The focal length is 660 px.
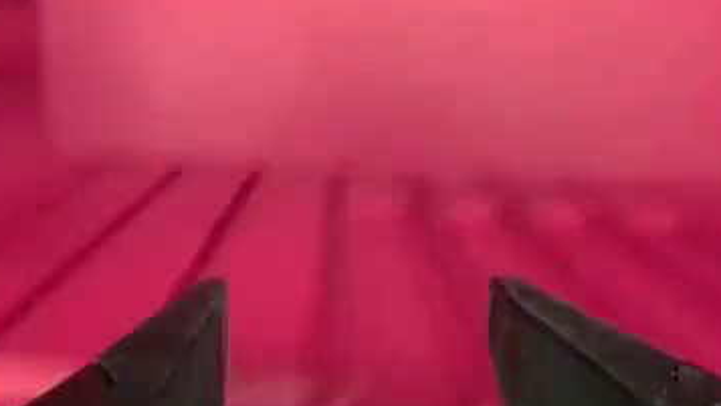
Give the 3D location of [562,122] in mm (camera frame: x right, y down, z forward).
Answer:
(75, -30, 251)

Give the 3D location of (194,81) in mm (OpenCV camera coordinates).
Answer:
(-64, -47, 245)

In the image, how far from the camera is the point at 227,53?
24.3cm

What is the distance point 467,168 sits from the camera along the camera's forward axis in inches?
10.06

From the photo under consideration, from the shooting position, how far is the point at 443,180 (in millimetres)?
255

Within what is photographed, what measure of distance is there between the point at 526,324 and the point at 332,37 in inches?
6.72

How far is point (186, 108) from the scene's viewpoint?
24.8 cm

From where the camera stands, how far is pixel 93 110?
0.247 metres

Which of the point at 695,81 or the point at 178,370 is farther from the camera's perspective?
the point at 695,81

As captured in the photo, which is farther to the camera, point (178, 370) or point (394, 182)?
point (394, 182)

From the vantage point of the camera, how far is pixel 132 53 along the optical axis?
0.242 meters

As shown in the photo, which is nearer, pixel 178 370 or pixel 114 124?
pixel 178 370

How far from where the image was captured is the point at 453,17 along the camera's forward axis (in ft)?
0.792

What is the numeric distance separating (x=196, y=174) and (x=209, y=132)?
20mm

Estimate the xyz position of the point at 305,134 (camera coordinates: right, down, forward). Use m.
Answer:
(-0.022, -0.027, 0.251)

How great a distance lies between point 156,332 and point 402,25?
0.612ft

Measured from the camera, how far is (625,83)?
0.815ft

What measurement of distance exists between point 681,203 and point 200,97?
18.1cm

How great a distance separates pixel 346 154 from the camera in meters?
0.253

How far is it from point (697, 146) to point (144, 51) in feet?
0.692

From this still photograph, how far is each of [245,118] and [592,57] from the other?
13.1 cm
